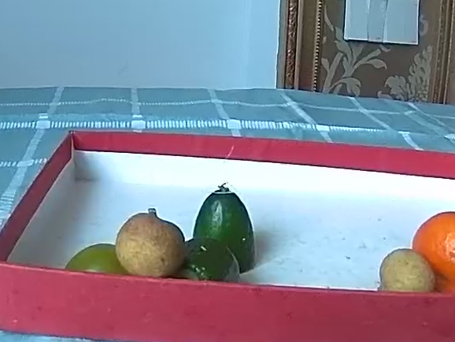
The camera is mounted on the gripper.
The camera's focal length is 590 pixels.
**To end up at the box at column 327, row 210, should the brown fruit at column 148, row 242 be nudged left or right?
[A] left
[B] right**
[B]

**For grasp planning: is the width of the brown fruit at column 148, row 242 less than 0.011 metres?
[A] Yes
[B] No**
[B]

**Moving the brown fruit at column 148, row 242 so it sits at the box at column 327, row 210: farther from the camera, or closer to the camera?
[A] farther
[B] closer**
[A]

